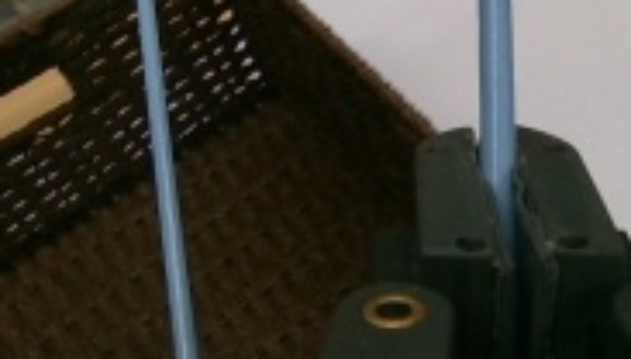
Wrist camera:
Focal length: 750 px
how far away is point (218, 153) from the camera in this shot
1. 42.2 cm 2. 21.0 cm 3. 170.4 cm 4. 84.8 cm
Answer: 1
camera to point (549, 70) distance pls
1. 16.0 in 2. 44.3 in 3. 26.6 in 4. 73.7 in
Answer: 1
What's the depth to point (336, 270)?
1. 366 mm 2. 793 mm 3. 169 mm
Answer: 1
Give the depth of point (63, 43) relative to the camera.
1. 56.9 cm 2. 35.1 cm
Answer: 2
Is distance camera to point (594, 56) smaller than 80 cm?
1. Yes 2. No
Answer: 1
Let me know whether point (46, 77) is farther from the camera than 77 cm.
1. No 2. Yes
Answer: 1
